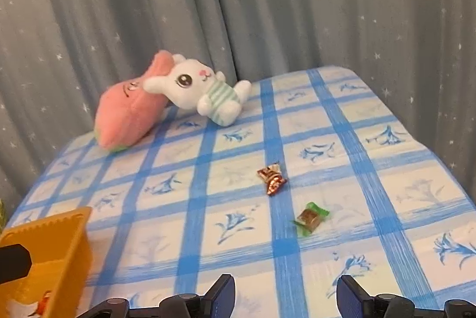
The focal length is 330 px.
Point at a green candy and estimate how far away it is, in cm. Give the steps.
Location: (311, 217)
Endpoints: (298, 234), (319, 207)
Span in pixels = √((319 − 298)² + (234 − 207)²) = 34 px
True span ≈ 3.9 cm
Distance = focal length × true span / span in pixels = 330 × 3.9 / 34 = 37.9 cm
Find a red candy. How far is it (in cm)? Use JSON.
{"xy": [272, 178], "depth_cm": 43.3}
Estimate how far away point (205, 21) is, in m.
0.68
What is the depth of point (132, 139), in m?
0.60
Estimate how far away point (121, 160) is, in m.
0.60
